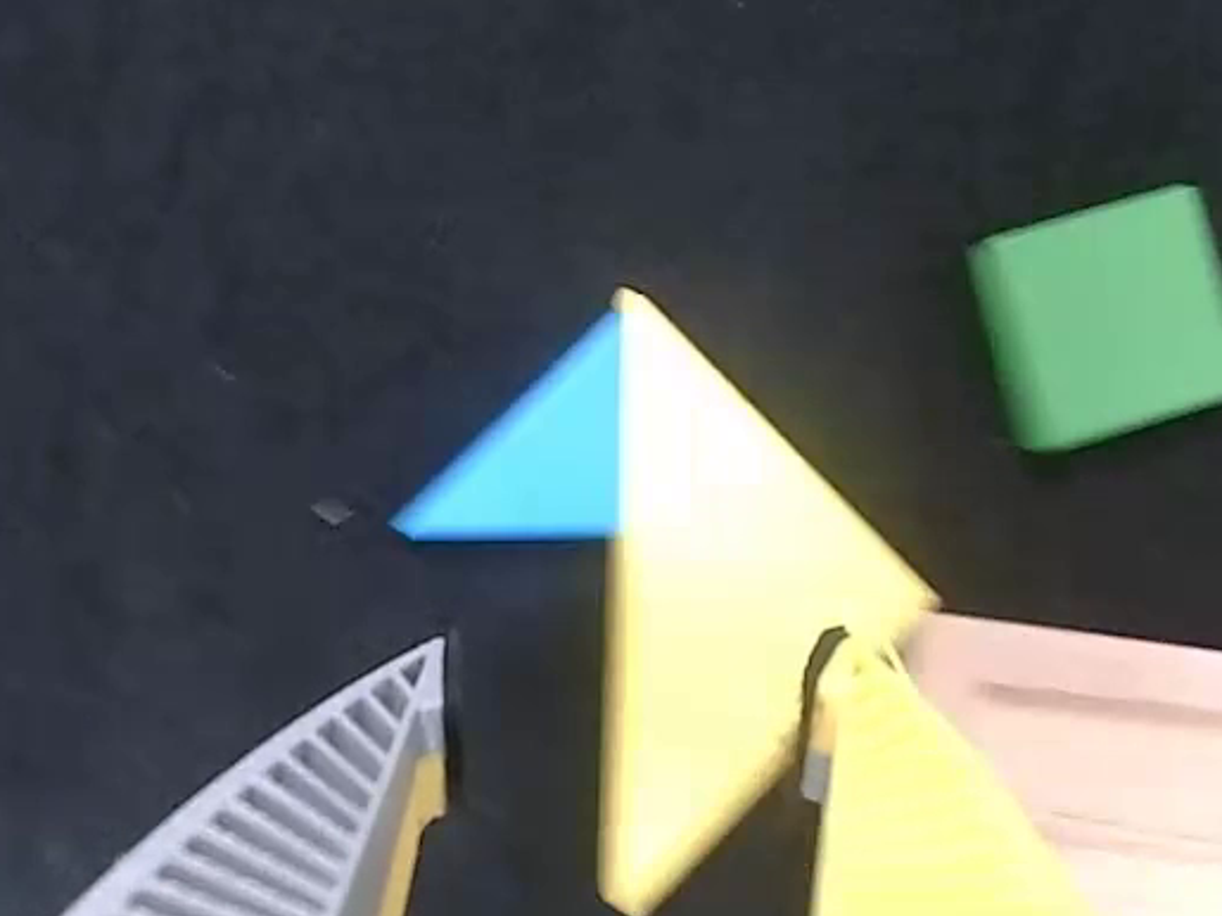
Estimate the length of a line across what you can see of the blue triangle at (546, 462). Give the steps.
True size: about 2.5 cm
Edges: (501, 415), (613, 532)
Apparent size = sqrt((613 - 501)^2 + (532 - 415)^2) = 162 px
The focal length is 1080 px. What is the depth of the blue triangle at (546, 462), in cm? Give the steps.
Distance from the camera = focal length * true size / apparent size = 1080 * 2.5 / 162 = 16.7 cm
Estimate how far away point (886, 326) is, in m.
0.172
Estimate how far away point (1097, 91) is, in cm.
17.6
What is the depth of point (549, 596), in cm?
16.7
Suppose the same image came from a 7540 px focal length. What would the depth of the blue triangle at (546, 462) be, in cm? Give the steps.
Distance from the camera = focal length * true size / apparent size = 7540 * 2.5 / 162 = 116.4 cm
